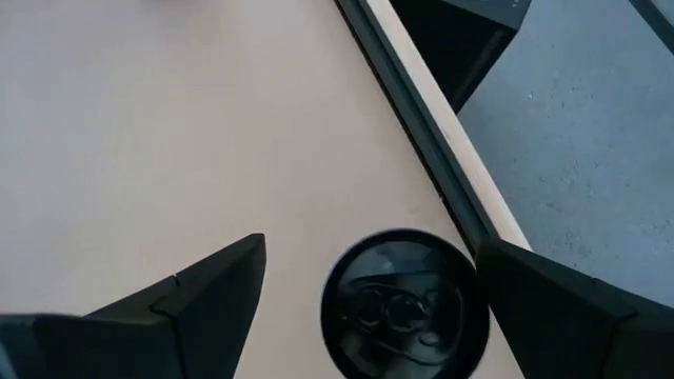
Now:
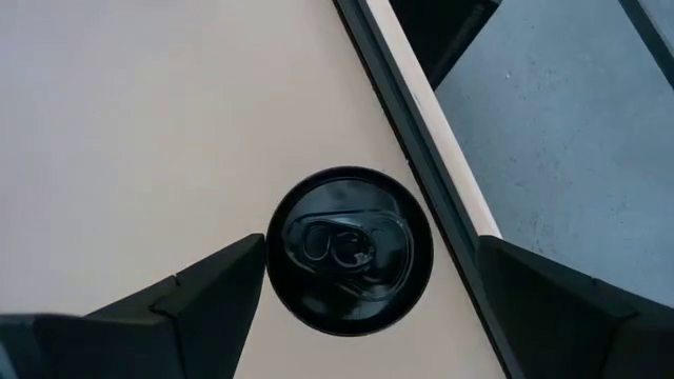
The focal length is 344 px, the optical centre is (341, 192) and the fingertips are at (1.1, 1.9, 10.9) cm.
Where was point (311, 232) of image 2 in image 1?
[363, 296]
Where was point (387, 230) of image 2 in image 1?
[438, 291]
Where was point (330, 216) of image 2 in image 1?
[380, 279]
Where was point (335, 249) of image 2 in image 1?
[389, 313]
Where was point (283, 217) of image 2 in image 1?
[336, 281]
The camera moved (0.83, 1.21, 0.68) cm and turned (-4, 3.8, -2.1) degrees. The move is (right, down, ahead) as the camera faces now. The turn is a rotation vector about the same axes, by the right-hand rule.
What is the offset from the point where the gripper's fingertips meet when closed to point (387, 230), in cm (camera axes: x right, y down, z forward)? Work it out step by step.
Same point in image 1: (438, 291)
Lens distortion: small
Corrected for the turn = (438, 291) rotated by (4, -3.8, 2.1) degrees = (409, 267)
Shift in y = 267 − 230 = 37 px
Pixels from centre = 267 − 192 = 75 px
Depth = (focal length × move down − pixels from centre × move ahead) ÷ shift = (344 × 1.21 − 75 × 0.68) ÷ 37 = (416.24 − 51) ÷ 37 = 365.24 ÷ 37 = 9.9 cm
Right of the camera = (x − centre x) × depth ÷ focal length = (387 − 341) × 9.9 ÷ 344 = 1.3 cm
Down from the camera = (y − centre y) × depth ÷ focal length = (230 − 192) × 9.9 ÷ 344 = 1.1 cm
Offset = (right, down, depth) − fingertips = (1.3, 1.1, 9.9) − (1.1, 1.9, 10.9) = (0.2, -0.8, -1.0) cm
If I closed now, would that point be between the fingertips? maybe
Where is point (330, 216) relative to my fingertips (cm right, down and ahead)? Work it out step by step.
Same point in image 1: (380, 279)
Lens distortion: small
Corrected for the turn = (380, 279) rotated by (4, -3.8, 2.1) degrees = (354, 254)
Shift in y = 254 − 216 = 38 px
Pixels from centre = 254 − 192 = 62 px
Depth = (focal length × move down − pixels from centre × move ahead) ÷ shift = (344 × 1.21 − 62 × 0.68) ÷ 38 = (416.24 − 42.16) ÷ 38 = 374.08 ÷ 38 = 9.8 cm
Right of the camera = (x − centre x) × depth ÷ focal length = (330 − 341) × 9.8 ÷ 344 = -0.3 cm
Down from the camera = (y − centre y) × depth ÷ focal length = (216 − 192) × 9.8 ÷ 344 = 0.7 cm
Offset = (right, down, depth) − fingertips = (-0.3, 0.7, 9.8) − (1.1, 1.9, 10.9) = (-1.4, -1.2, -1.1) cm
If I closed now, would that point be between the fingertips? maybe
